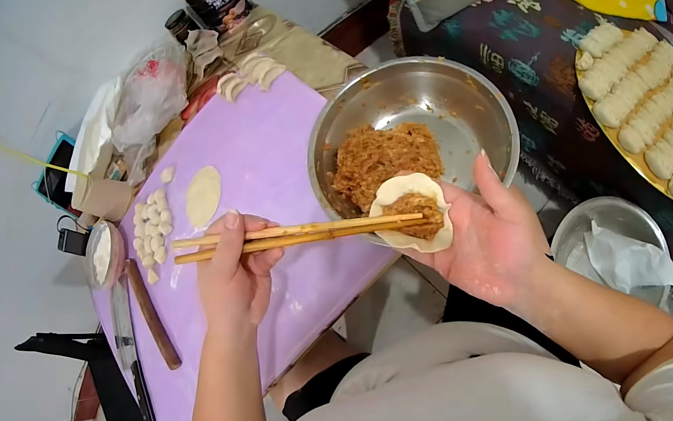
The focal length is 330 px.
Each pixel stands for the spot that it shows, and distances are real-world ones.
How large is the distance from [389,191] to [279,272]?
0.239 m

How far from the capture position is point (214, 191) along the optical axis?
0.536m

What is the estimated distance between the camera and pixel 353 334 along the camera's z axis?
0.913 m

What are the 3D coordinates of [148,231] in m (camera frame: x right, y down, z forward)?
(-0.373, 0.030, 0.560)

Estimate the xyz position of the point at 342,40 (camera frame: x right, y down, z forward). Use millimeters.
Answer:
(-9, -625, 1094)

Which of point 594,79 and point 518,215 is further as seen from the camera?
point 594,79

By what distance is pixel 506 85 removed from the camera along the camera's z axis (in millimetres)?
587

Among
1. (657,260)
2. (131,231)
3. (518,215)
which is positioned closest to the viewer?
(518,215)

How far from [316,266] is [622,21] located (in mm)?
880

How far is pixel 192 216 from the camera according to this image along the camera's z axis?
0.547 meters

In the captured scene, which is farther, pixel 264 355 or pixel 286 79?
pixel 286 79

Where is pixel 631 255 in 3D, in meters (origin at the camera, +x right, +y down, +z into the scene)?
(0.582, 0.078, 0.448)

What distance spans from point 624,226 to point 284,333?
2.357 feet

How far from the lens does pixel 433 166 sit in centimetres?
39.3

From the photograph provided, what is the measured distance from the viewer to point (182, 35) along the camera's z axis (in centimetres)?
66.6

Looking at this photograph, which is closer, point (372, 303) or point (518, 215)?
point (518, 215)

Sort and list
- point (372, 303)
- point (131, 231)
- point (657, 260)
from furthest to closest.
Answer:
1. point (372, 303)
2. point (131, 231)
3. point (657, 260)

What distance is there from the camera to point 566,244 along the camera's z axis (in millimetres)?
553

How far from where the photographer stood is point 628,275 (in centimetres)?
44.8

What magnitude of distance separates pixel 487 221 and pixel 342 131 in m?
0.263

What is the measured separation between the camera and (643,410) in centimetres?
10.9

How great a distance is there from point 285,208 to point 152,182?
34.5 cm

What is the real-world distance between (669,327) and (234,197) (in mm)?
604
